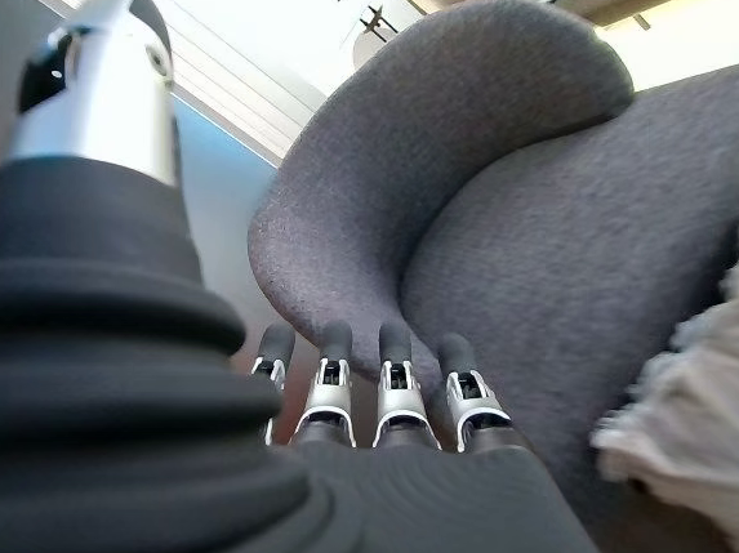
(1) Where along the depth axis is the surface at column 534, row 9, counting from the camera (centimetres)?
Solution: Somewhere near 65.4 centimetres.
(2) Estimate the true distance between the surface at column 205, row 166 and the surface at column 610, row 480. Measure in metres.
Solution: They're about 1.019 metres apart.
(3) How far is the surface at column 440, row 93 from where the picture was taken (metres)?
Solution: Looks like 0.852 metres.
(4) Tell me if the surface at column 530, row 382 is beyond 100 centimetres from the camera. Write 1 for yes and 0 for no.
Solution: 0
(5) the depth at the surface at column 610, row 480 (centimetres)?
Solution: Roughly 45.4 centimetres from the viewpoint.
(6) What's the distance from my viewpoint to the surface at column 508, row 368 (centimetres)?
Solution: I'd estimate 53.4 centimetres.
